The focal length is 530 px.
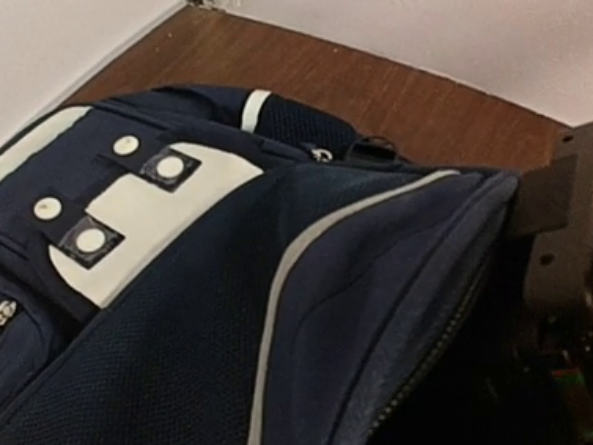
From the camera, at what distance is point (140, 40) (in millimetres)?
563

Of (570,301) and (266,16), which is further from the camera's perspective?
(266,16)

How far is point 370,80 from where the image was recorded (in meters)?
0.503

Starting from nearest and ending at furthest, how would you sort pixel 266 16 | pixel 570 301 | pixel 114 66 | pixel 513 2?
pixel 570 301 < pixel 513 2 < pixel 114 66 < pixel 266 16

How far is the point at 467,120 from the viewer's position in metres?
0.466

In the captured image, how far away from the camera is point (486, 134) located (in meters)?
0.455

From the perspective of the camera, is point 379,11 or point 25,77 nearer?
point 25,77

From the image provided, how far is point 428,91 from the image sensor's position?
0.492 meters

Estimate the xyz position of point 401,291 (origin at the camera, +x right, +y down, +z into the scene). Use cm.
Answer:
(2.1, 1.4, 10.4)

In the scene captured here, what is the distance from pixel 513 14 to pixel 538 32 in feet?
0.101

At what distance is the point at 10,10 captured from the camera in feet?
1.398

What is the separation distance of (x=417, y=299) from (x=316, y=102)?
1.316 ft

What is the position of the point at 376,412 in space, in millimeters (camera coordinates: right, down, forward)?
(14, 33, 87)

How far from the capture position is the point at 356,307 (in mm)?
111

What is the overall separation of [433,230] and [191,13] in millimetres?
564

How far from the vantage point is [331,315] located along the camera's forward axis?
0.116 metres

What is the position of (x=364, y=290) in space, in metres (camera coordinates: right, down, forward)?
(0.015, 0.015, 0.114)

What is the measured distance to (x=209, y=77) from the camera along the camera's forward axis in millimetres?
512

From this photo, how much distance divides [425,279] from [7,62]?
0.491 metres

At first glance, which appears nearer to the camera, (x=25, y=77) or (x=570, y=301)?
(x=570, y=301)

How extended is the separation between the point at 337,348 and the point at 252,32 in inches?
20.38

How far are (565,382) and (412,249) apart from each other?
0.147ft

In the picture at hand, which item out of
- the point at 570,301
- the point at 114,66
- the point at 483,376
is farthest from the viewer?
the point at 114,66
